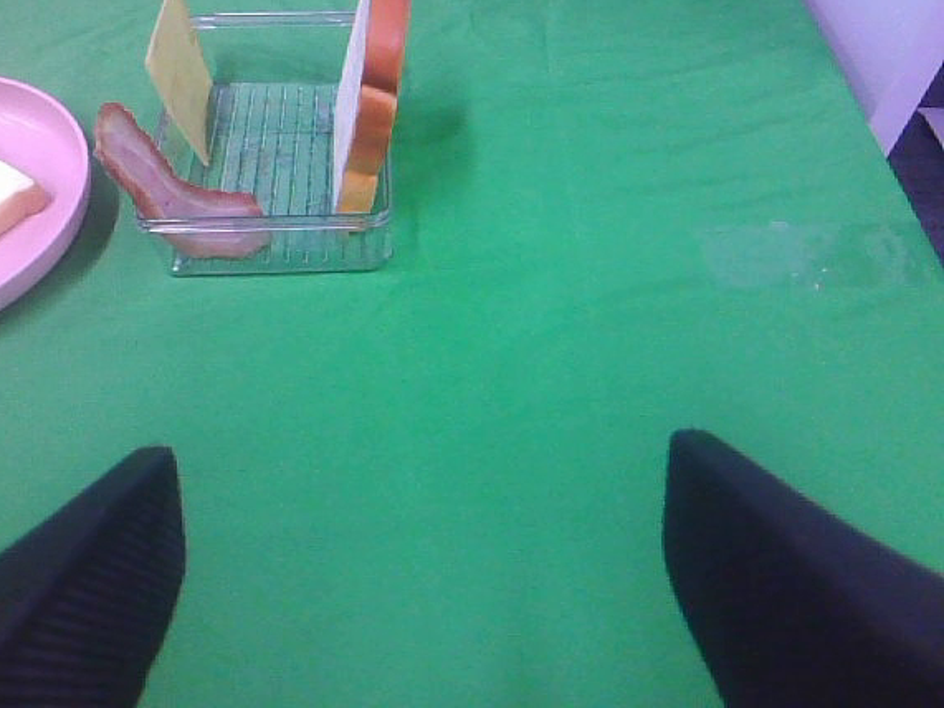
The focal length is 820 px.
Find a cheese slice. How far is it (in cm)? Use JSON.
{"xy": [179, 47], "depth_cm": 50.9}
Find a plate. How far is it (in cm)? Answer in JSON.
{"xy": [19, 114], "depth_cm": 52.4}
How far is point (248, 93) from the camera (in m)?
0.57
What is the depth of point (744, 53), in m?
0.60
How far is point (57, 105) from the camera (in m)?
0.50
